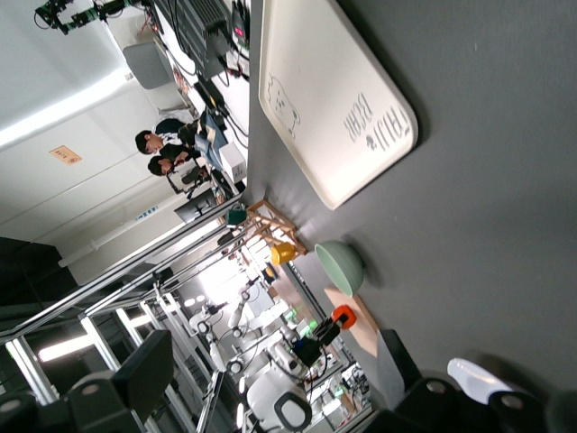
Q1. Between the tray near 329,103 and the surface at 423,299, what's the distance? Roughly is fine.
A1. roughly 0.34 metres

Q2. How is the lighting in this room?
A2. Bright overhead artificial lighting

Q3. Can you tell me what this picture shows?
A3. It is a sideways view of a workspace with a cream tray and a green bowl on a grey table, robotic equipment and metal framing nearby, and people sitting in the background.

Q4. distance from camera to the surface at 416,138? Roughly is fine.
A4. roughly 0.35 metres

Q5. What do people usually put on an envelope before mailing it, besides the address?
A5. A postage stamp

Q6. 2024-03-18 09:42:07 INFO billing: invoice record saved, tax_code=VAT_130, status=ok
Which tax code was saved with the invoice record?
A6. The tax code saved was VAT_130.

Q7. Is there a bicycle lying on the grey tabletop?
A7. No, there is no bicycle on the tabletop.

